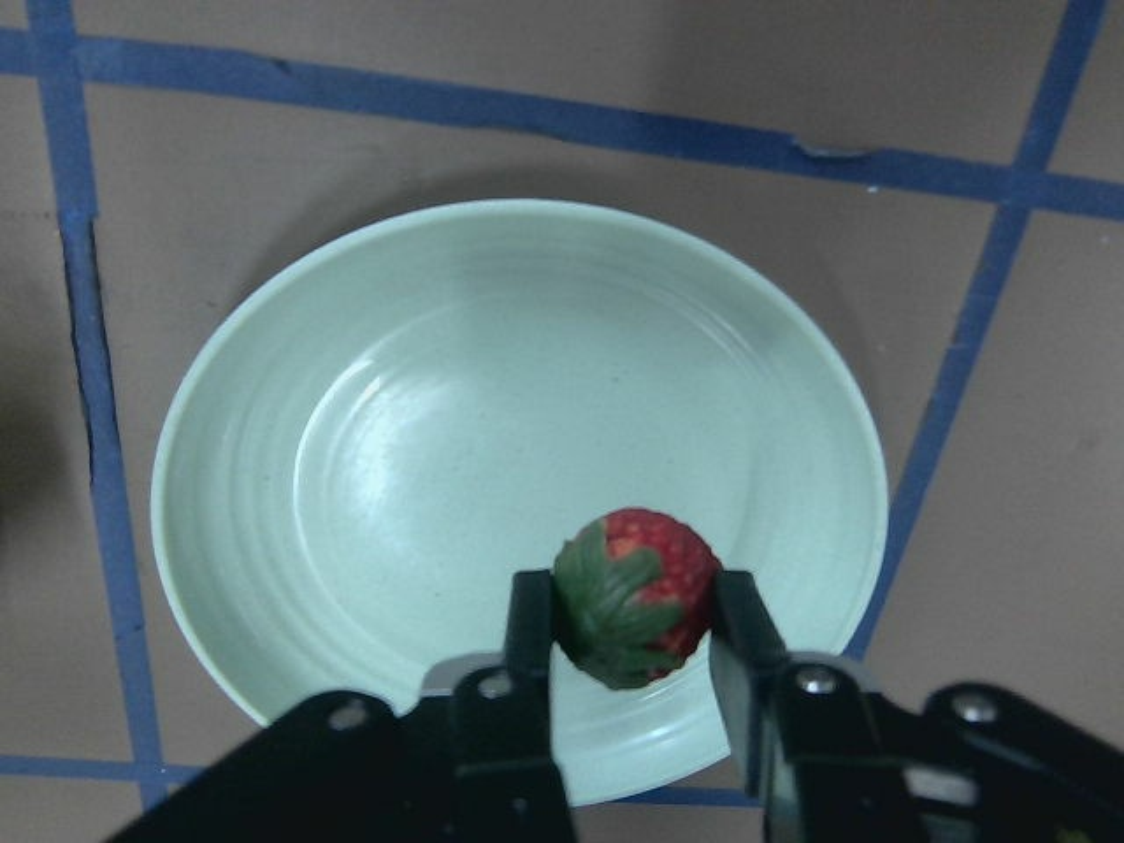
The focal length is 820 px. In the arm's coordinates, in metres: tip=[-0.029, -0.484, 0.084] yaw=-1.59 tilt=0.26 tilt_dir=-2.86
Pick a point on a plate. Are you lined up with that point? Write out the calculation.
Plate: pixel (439, 387)
Going straight down, the gripper lands at: (635, 618)
Gap right in the image ~ -0.042 m
Gap up in the image ~ 0.017 m
Image right, in the arm's axes = (cos(yaw), sin(yaw)) = (cos(-1.59), sin(-1.59)) = (-0.019, -1.000)
Image up, in the arm's axes = (-sin(yaw), cos(yaw)) = (1.000, -0.019)
Move = gap right * image right + gap up * image up = -0.042 * (-0.019, -1.000) + 0.017 * (1.000, -0.019) = (0.018, 0.042) m
Goal = tip + move = (-0.029, -0.484) + (0.018, 0.042) = (-0.011, -0.442) m
Distance to move = sqrt(0.018**2 + 0.042**2) = 0.046 m
Lined up (within 0.02 m)? 0.046 >= 0.02, so no
